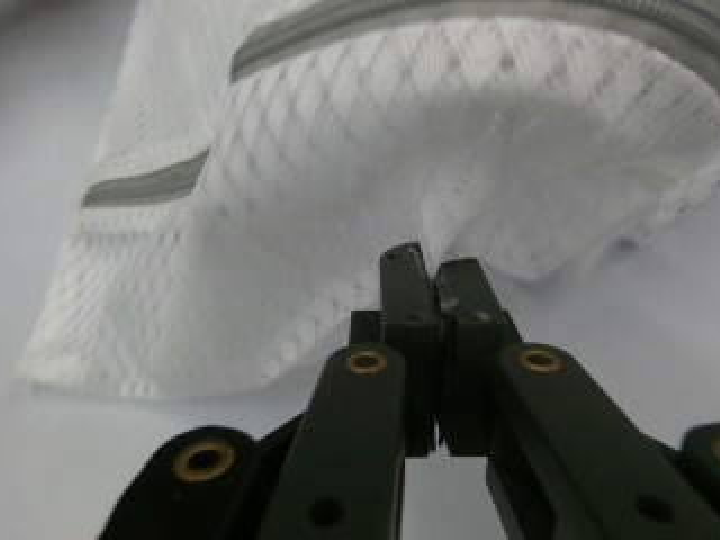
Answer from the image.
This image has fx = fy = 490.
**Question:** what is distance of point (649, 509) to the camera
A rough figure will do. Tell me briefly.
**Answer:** Roughly 5cm.

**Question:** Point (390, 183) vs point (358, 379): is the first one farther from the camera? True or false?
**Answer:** True

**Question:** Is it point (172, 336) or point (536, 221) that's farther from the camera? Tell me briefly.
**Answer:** Point (172, 336) is deeper.

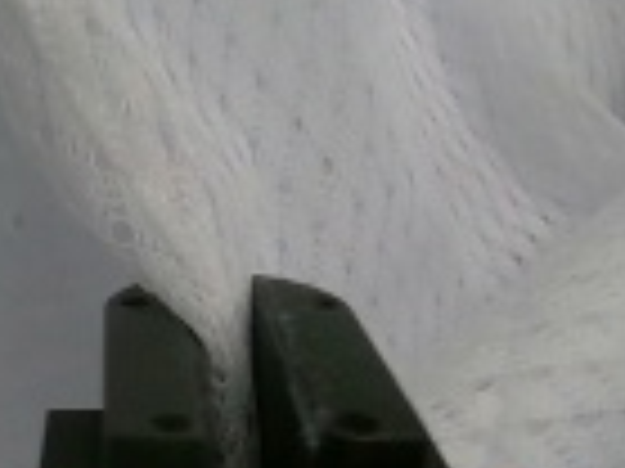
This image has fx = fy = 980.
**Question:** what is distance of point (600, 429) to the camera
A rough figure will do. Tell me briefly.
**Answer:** Roughly 15cm.

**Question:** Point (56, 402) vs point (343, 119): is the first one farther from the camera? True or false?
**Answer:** False

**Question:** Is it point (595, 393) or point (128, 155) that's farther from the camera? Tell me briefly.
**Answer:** Point (595, 393) is deeper.

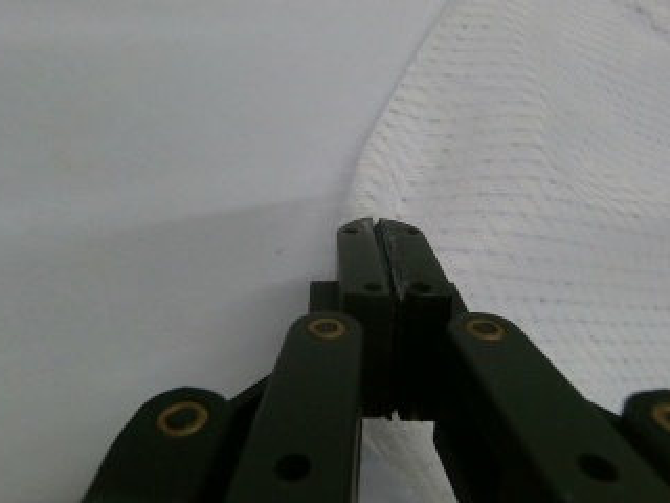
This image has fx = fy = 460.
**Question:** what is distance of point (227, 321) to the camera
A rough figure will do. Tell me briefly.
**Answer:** Roughly 12cm.

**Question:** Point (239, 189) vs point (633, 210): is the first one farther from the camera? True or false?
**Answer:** False

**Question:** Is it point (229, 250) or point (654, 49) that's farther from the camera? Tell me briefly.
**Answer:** Point (654, 49) is deeper.

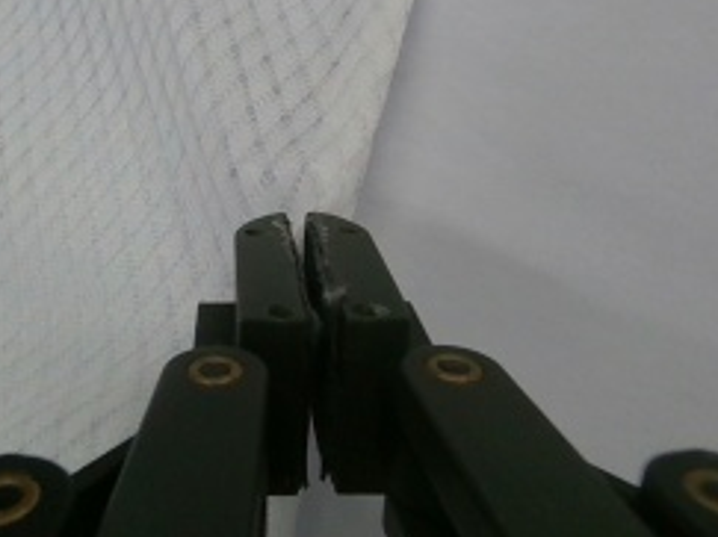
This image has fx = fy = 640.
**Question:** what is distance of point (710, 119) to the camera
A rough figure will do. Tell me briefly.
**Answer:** Roughly 13cm.

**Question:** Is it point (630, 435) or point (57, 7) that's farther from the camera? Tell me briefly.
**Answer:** Point (57, 7) is deeper.

